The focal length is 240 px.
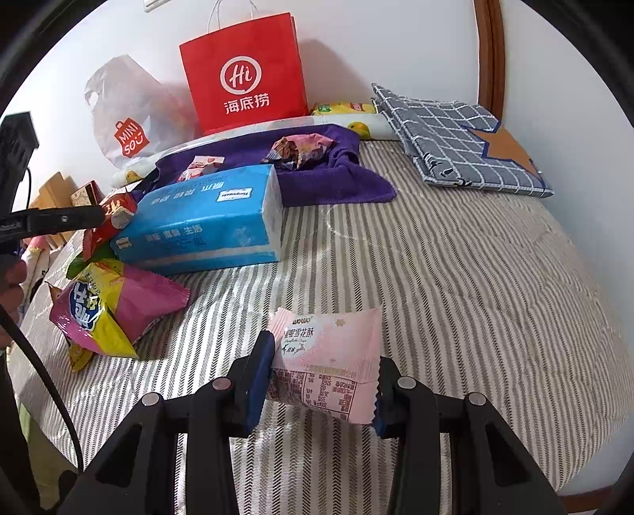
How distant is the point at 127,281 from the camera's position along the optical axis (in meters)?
0.143

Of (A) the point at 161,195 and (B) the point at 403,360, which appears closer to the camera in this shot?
(B) the point at 403,360

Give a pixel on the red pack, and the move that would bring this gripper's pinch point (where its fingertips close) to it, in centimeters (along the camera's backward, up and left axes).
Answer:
(109, 222), offset (-2.7, 8.3, 18.1)

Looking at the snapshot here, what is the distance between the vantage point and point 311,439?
0.365 ft

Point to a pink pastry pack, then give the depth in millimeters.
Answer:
(329, 365), 90 millimeters

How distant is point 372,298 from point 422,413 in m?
0.110

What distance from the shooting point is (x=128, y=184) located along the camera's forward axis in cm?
42.9

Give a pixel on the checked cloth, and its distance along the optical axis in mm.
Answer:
(456,139), 306 mm

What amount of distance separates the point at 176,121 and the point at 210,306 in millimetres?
477

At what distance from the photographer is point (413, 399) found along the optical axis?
68 mm

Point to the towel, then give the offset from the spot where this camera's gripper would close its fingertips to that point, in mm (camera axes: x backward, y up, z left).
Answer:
(309, 174), offset (-99, 136, 4)

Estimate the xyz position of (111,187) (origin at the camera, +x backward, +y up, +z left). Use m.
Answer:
(-0.423, 0.220, 0.502)

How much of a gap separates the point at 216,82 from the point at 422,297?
0.509m

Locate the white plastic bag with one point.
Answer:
(127, 115)

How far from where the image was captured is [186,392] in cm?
13.2

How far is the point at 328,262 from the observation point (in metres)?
0.196

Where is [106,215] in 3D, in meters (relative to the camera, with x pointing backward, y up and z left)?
(-0.154, 0.053, 0.183)

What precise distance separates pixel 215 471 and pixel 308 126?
0.444m

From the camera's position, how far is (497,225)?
20.9 centimetres

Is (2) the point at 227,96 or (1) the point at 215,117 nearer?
(2) the point at 227,96

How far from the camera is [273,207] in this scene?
0.652 feet

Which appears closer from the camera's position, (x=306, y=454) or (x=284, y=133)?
(x=306, y=454)
